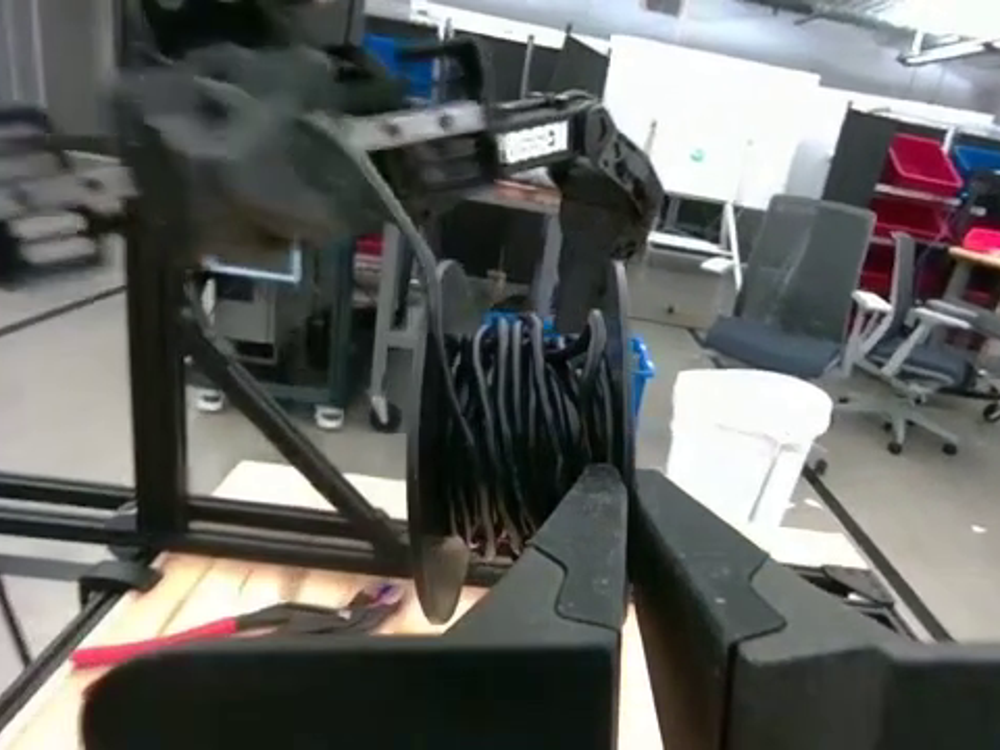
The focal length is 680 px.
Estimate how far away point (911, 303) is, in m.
3.467
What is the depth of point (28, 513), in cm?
62.7
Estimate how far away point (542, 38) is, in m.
4.462
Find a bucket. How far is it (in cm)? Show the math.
Position in the image: (753, 415)
Opposite edges: (671, 441), (808, 453)
Apparent size = sqrt((808 - 671)**2 + (453 - 441)**2) = 138 px
Physical size ~ 37.8 cm
Distance = focal length * physical size / apparent size = 680 * 37.8 / 138 = 186.3 cm
